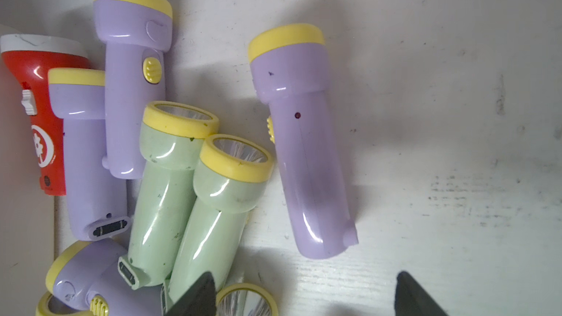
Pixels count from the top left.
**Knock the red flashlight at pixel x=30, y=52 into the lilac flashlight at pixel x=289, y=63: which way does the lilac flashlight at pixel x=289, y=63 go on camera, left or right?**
Right

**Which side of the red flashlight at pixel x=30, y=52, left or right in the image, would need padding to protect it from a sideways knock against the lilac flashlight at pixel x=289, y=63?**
Right

